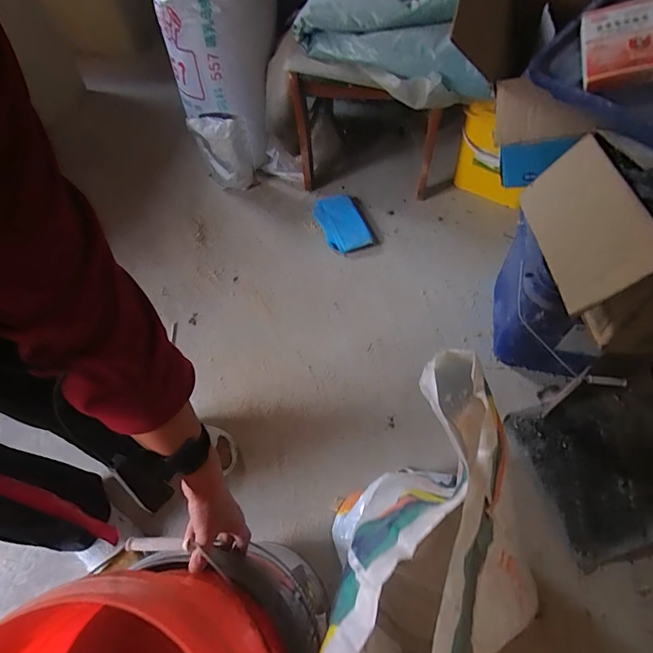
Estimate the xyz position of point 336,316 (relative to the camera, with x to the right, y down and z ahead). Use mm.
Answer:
(28, -29, 1130)

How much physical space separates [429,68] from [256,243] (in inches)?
29.95

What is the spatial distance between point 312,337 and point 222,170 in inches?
29.12

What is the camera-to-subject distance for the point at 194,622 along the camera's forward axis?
12.78 inches

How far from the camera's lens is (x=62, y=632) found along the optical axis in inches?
16.25

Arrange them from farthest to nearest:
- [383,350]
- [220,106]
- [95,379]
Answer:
[220,106] > [383,350] > [95,379]

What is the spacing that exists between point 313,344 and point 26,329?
0.83 meters

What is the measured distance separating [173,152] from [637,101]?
57.37 inches

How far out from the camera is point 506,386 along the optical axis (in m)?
0.98

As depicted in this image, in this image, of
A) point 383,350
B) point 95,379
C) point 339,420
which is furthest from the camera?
point 383,350

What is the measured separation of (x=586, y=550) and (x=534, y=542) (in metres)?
0.10

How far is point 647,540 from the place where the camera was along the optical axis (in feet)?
2.57

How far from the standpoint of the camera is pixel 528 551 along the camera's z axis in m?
0.79

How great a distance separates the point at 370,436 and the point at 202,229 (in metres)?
0.89

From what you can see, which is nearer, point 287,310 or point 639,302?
point 639,302

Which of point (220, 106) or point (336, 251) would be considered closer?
point (336, 251)

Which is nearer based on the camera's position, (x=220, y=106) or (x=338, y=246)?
(x=338, y=246)

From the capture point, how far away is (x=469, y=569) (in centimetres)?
37.1

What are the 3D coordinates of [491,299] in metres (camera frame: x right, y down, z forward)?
(0.459, -0.074, 1.098)

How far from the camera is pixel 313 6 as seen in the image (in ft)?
4.27

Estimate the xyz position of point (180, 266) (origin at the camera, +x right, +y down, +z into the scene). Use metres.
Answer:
(-0.470, -0.195, 1.276)

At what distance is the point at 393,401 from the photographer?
0.96m

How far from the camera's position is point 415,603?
0.64m
